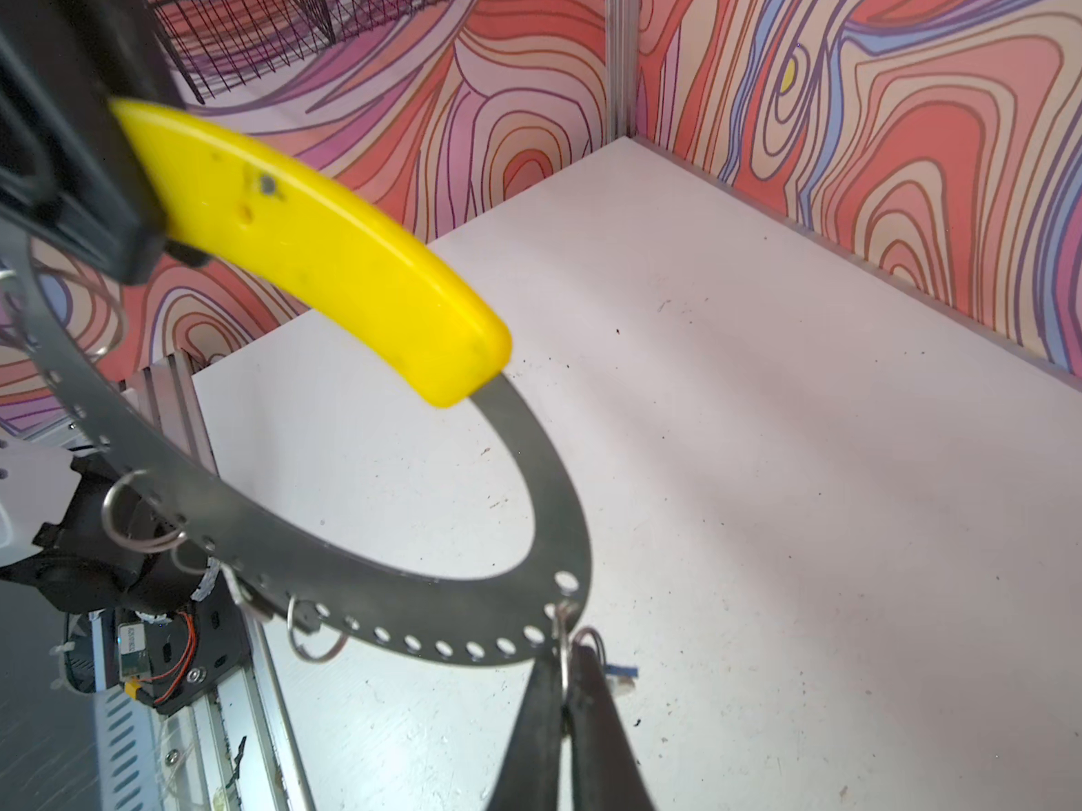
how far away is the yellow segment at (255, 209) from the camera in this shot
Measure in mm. ~64 millimeters
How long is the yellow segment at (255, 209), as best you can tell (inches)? ~2.5 inches
